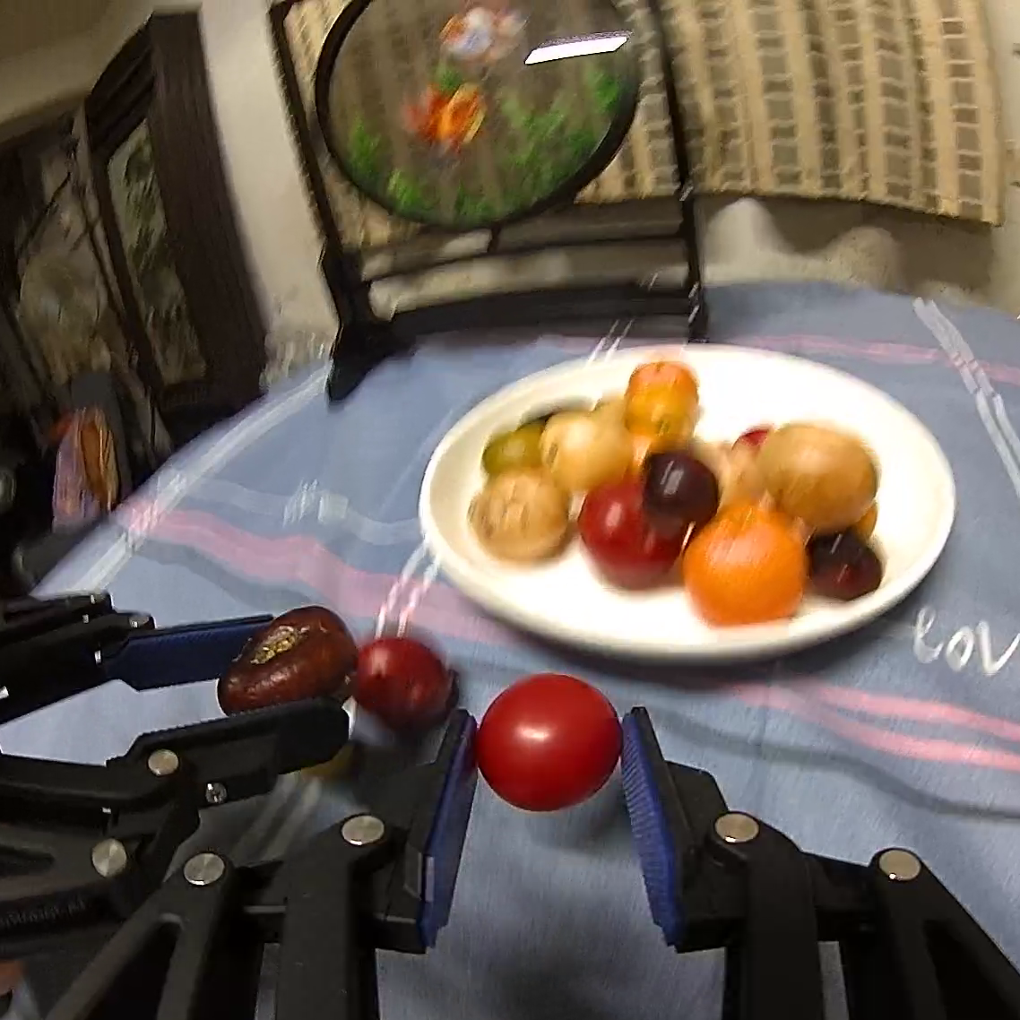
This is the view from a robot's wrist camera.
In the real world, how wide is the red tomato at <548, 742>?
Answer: Maybe 3.2 centimeters.
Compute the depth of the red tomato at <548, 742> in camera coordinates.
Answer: It's 11.1 centimeters away.
